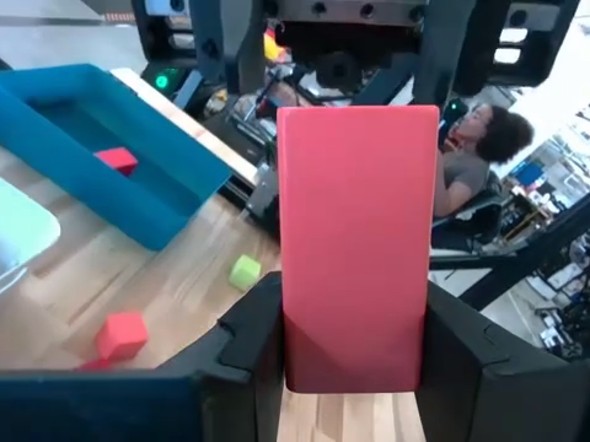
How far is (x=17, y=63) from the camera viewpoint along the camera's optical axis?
2090 mm

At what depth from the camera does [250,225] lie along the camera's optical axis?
25.95 inches

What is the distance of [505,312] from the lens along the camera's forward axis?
4588 millimetres

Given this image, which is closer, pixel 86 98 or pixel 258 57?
pixel 258 57

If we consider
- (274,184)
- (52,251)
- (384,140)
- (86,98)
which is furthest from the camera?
(274,184)

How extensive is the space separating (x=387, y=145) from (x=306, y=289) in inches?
1.29

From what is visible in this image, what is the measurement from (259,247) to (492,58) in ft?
1.630

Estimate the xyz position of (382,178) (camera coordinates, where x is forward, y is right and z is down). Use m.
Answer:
(0.076, 0.017, -0.008)

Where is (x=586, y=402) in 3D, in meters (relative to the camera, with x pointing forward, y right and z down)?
(0.040, 0.031, 0.019)

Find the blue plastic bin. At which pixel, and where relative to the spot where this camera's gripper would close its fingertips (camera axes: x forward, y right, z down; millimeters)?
[59,104], offset (448, -338, -180)

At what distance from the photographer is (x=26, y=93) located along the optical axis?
484mm

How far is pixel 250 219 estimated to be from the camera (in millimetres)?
672

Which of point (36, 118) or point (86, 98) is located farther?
point (86, 98)

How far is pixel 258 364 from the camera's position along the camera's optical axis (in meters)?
0.066

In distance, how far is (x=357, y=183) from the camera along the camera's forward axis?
77mm

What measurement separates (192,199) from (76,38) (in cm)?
272.0

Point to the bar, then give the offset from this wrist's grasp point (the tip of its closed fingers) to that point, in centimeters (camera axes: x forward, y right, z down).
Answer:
(357,240), offset (-3.0, -0.1, -1.6)

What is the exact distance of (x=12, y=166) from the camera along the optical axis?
1.431ft

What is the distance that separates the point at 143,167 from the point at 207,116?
2.007 meters

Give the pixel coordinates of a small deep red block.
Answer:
[114,158]
